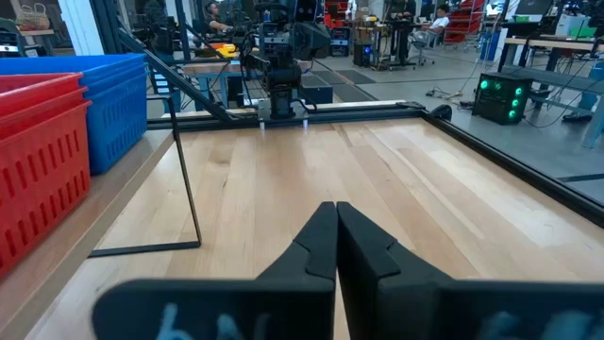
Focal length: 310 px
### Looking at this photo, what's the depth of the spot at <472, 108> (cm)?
About 373.8 cm.

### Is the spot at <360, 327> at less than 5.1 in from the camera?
Yes

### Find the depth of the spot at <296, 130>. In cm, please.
Its depth is about 74.7 cm.

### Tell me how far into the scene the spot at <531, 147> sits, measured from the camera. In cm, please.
Its depth is about 279.8 cm.

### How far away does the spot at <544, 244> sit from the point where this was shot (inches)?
Estimated at 14.6 in.

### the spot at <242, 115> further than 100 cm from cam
No

